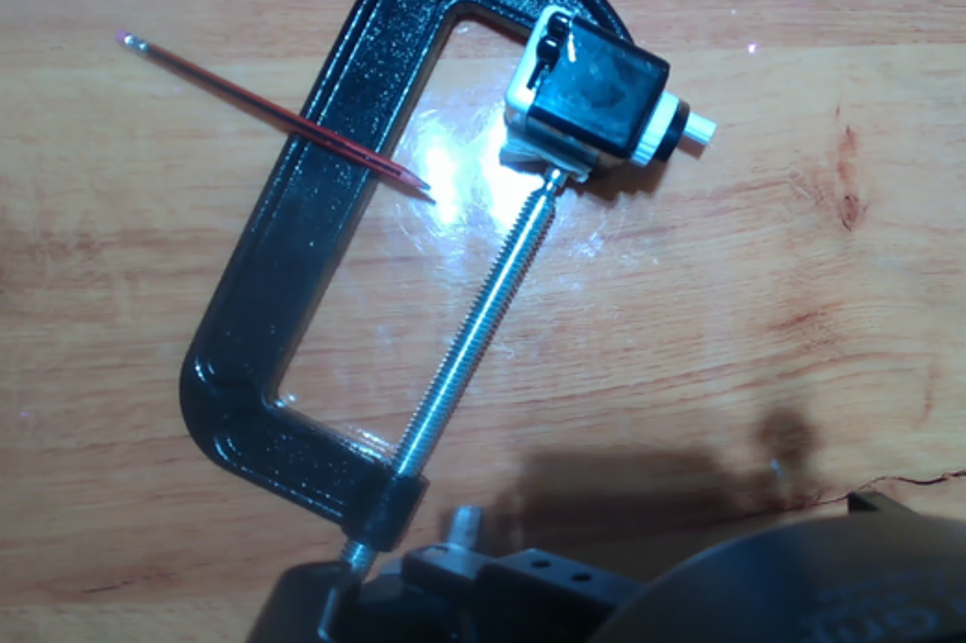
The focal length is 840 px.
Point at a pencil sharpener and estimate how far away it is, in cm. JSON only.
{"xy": [596, 115], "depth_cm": 34.2}
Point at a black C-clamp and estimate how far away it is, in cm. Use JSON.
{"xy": [306, 464], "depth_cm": 41.6}
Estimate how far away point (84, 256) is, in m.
0.426
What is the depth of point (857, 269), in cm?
42.7
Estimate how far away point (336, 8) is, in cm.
42.2
